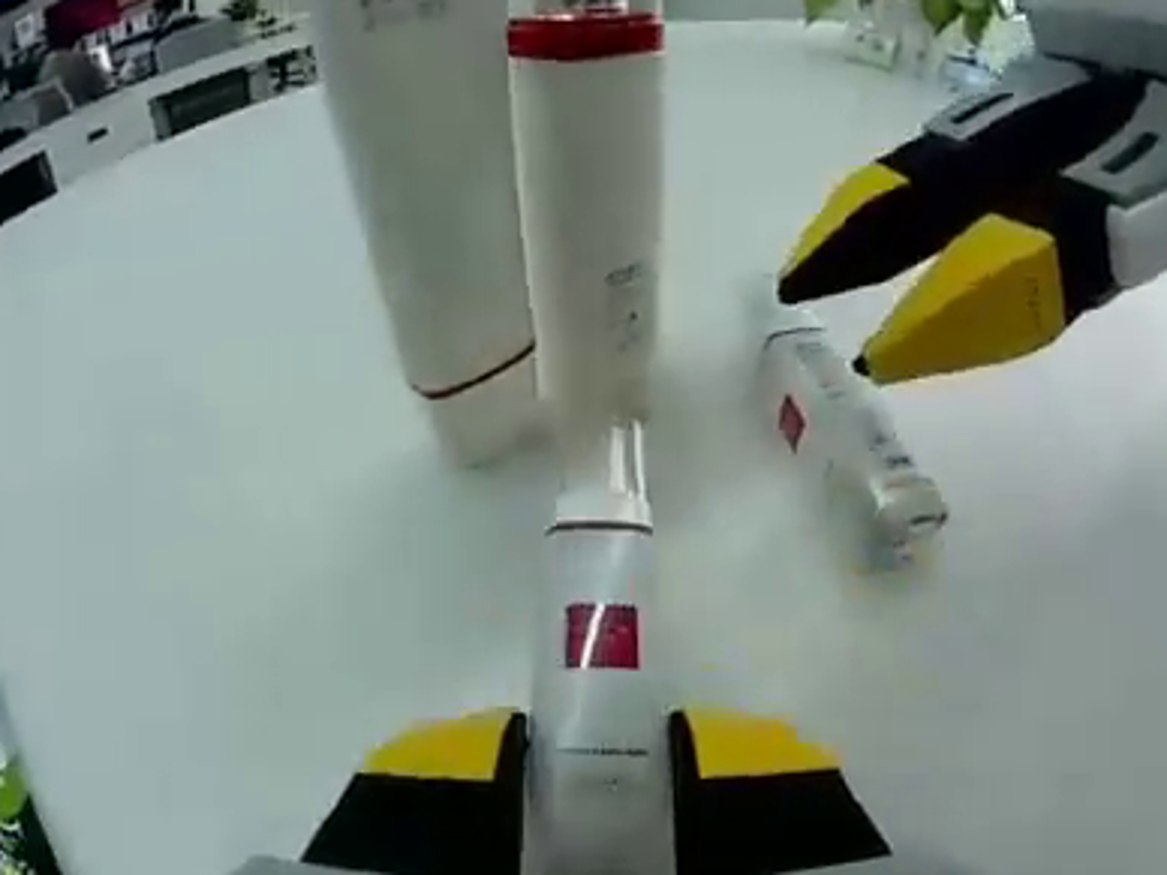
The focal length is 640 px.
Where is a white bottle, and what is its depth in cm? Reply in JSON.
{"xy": [600, 720], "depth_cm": 10.9}
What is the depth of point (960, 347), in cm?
11.3
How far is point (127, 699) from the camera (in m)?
0.14
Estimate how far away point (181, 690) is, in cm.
14.3
